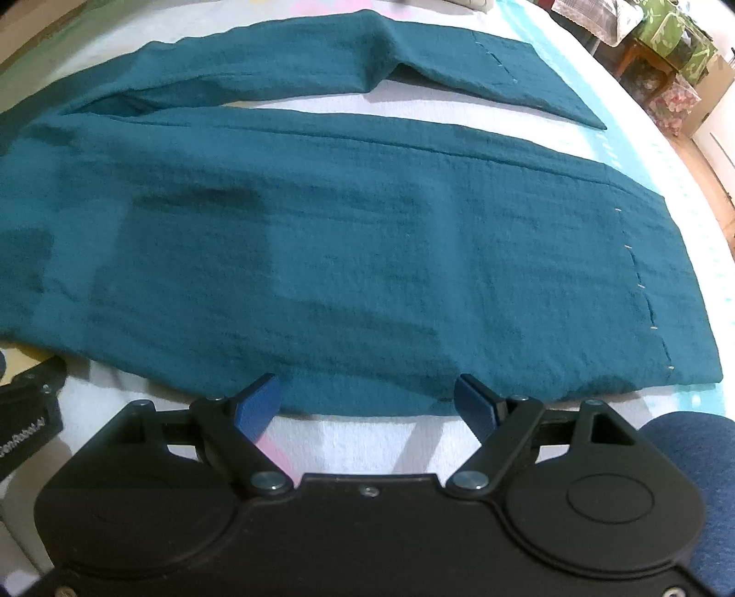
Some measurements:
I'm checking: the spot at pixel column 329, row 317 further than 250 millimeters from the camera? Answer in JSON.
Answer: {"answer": false}
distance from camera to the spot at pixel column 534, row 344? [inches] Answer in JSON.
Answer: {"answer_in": 7.5}
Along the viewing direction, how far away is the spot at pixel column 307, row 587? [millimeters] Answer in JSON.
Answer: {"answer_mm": 34}
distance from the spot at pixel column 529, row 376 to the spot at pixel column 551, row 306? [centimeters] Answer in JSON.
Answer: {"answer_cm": 5.1}
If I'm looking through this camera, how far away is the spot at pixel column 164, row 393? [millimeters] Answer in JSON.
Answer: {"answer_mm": 169}
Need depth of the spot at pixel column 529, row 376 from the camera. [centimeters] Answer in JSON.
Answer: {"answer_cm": 18.2}
